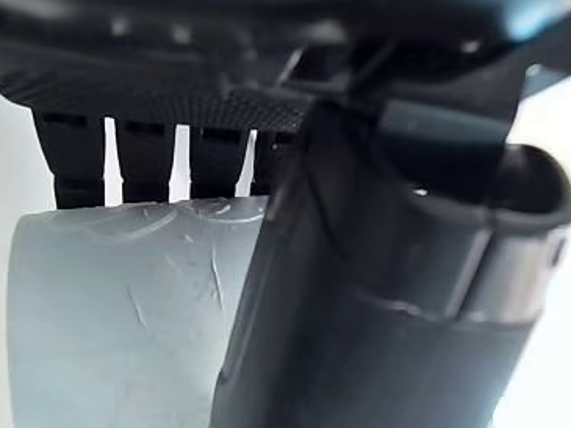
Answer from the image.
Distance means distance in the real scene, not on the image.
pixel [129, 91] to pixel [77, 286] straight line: 2 inches
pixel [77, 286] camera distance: 4 inches
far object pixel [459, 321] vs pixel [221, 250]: pixel [221, 250]
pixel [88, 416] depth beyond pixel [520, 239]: 2 inches
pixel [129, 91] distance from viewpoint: 3 inches
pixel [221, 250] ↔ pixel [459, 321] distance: 3 inches
